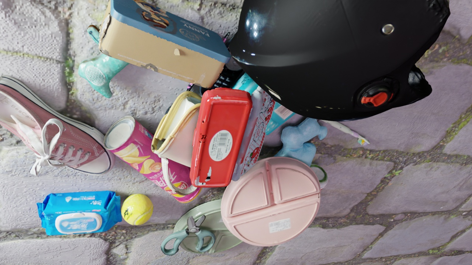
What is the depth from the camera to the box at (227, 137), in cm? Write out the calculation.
Edge pixels: (240, 90), (218, 187)
Physical size across the line of sight ≈ 16.6 cm
Size in the image = √((240 - 218)² + (187 - 90)²) = 99 px
Focal length ≈ 340 px
Distance = focal length · physical size / size in the image = 340 · 16.6 / 99 = 57.0 cm
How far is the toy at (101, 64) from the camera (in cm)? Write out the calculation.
Edge pixels: (89, 25), (109, 97)
Physical size across the line of sight ≈ 11.1 cm
Size in the image = √((109 - 89)² + (97 - 25)²) = 75 px
Distance = focal length · physical size / size in the image = 340 · 11.1 / 75 = 50.3 cm
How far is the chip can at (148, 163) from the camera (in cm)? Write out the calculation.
Edge pixels: (111, 126), (200, 191)
Physical size across the line of sight ≈ 20.8 cm
Size in the image = √((200 - 111)² + (191 - 126)²) = 110 px
Distance = focal length · physical size / size in the image = 340 · 20.8 / 110 = 64.3 cm
